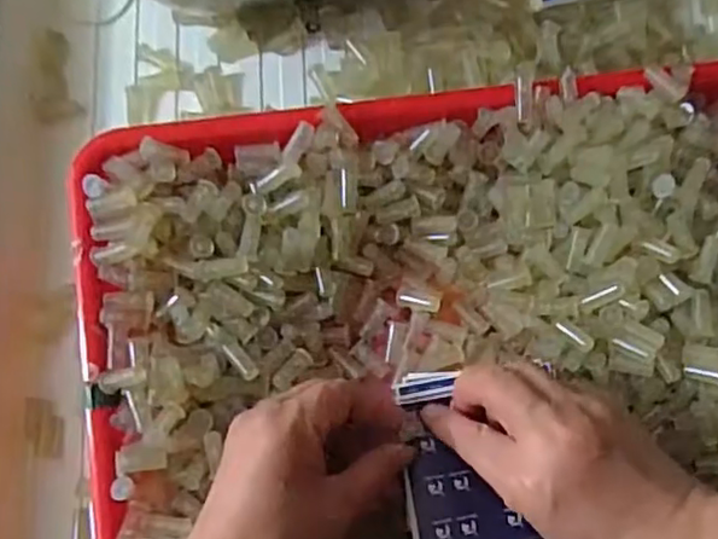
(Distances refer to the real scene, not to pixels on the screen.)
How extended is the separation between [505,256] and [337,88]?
14.8cm

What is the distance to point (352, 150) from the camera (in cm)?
41.0

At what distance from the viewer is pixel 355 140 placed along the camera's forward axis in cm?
41.2

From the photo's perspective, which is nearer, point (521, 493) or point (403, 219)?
point (521, 493)

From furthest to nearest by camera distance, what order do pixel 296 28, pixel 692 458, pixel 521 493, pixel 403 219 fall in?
1. pixel 296 28
2. pixel 403 219
3. pixel 692 458
4. pixel 521 493

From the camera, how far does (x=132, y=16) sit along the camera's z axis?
516mm

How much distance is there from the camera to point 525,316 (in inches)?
15.54

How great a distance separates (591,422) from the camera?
0.316 metres

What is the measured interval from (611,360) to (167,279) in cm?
24.2

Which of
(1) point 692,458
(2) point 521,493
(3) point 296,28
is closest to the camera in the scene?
(2) point 521,493

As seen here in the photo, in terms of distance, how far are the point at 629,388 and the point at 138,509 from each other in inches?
10.45

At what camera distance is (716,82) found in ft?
1.365

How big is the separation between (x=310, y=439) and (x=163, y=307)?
0.127 metres

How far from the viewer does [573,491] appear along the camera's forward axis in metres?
0.300

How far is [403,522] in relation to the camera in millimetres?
372

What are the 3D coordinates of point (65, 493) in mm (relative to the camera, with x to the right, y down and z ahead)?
(-162, 125, 413)

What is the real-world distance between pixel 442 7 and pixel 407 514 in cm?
30.5

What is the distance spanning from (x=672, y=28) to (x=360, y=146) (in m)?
0.213

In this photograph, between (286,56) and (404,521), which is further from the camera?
(286,56)

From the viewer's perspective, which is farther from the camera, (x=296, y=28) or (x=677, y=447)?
(x=296, y=28)

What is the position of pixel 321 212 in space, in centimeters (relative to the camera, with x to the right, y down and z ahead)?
(-1.9, -3.0, 40.8)

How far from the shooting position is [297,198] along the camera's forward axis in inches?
15.98

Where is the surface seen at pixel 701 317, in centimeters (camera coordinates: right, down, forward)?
(17.6, 2.4, 36.3)
